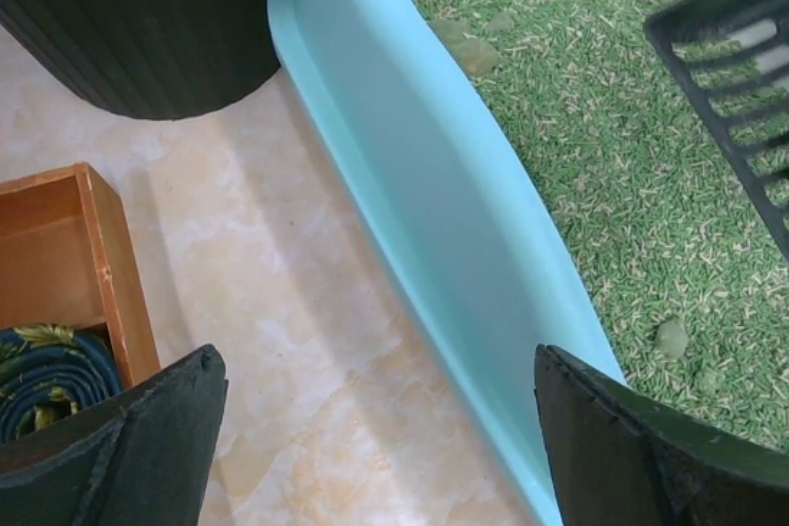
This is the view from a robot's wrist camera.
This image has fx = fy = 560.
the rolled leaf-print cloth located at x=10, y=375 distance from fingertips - 22 cm.
